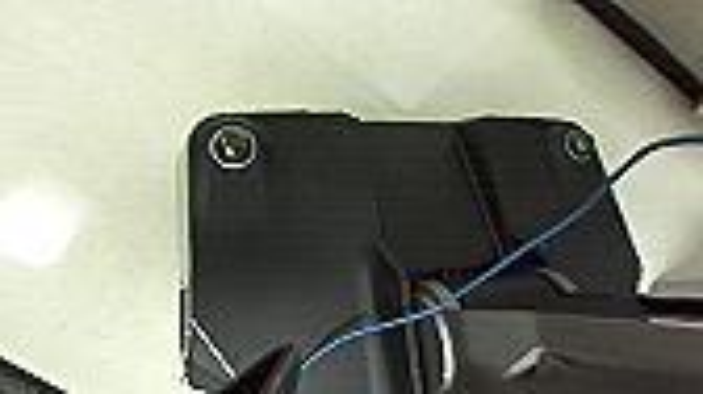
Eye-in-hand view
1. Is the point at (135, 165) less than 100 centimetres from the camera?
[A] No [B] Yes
B
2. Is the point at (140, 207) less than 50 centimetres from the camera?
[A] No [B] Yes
A
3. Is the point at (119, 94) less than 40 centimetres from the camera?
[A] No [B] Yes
A
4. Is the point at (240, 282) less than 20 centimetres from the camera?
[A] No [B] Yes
A
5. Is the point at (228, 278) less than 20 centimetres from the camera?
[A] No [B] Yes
A
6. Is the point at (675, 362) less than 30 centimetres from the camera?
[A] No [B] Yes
B
